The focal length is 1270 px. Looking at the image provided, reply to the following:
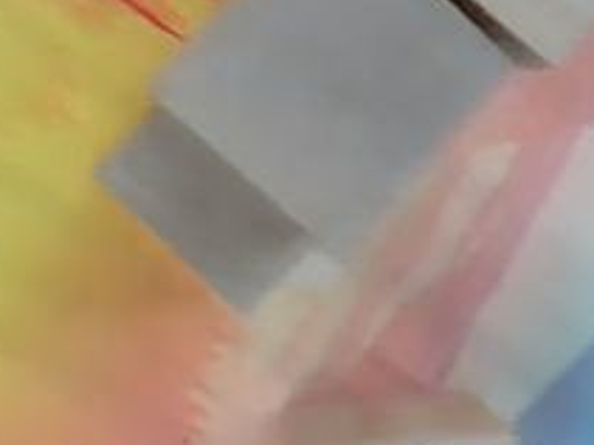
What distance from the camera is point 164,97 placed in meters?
0.28

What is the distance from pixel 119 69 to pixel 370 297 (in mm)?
107

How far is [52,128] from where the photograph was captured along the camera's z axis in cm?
39.2

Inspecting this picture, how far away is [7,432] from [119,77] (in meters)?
0.12

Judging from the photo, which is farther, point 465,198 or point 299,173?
point 465,198

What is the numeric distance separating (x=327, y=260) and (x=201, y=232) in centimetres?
7.5

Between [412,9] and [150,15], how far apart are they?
0.435ft

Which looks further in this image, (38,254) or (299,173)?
(38,254)

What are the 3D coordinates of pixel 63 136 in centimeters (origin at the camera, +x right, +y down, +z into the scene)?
(-7.3, -2.7, 39.2)

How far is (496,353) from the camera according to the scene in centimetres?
41.5

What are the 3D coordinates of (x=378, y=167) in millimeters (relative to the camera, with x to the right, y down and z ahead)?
(18, -12, 284)

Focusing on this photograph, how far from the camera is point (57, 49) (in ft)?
1.28

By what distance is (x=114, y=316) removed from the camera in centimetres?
39.9

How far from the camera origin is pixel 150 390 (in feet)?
1.32

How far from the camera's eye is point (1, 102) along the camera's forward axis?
0.39 meters

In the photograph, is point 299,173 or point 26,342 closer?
point 299,173

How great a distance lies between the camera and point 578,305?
0.42 m

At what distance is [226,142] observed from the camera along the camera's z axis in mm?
279

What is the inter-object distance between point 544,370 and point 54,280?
0.16 meters

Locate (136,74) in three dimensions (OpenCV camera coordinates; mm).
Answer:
(-50, -46, 393)

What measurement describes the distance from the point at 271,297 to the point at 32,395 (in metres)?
0.08
